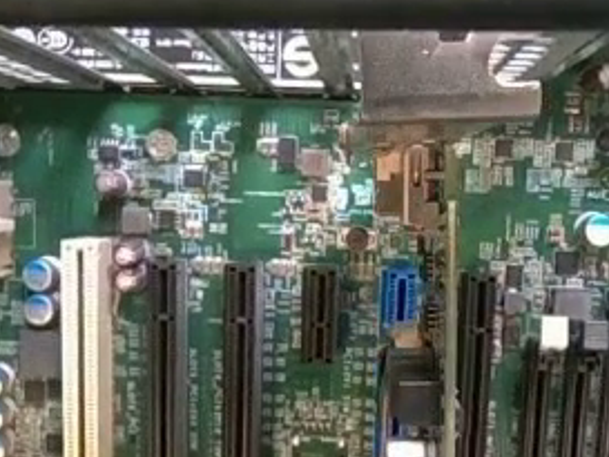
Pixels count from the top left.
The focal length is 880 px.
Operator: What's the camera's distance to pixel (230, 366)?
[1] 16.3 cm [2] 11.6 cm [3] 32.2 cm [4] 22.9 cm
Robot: 4
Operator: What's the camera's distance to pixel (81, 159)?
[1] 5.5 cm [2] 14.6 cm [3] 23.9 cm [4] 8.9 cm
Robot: 3
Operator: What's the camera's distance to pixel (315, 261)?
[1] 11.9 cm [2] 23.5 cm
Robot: 2
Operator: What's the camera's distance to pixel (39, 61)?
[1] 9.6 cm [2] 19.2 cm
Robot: 2
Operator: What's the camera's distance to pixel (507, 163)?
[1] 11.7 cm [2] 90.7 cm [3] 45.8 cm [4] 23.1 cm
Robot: 4
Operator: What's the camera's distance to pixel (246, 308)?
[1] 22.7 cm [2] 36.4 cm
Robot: 1
